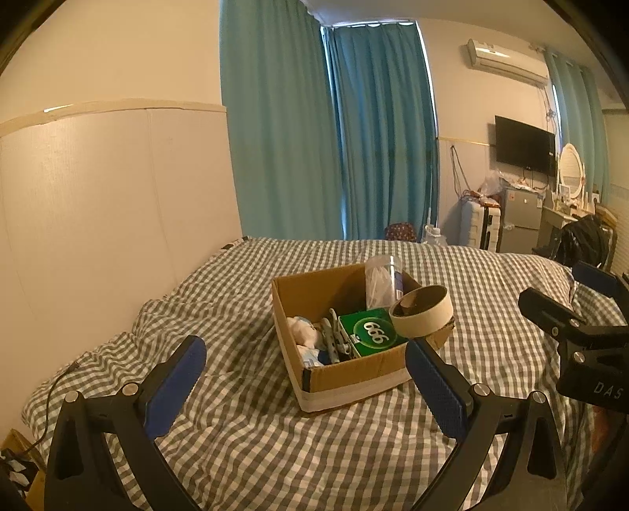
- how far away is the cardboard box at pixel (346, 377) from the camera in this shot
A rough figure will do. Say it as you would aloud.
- Twenty-two centimetres.
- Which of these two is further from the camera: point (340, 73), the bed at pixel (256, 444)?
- Point (340, 73).
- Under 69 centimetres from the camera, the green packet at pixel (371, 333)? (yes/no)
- Yes.
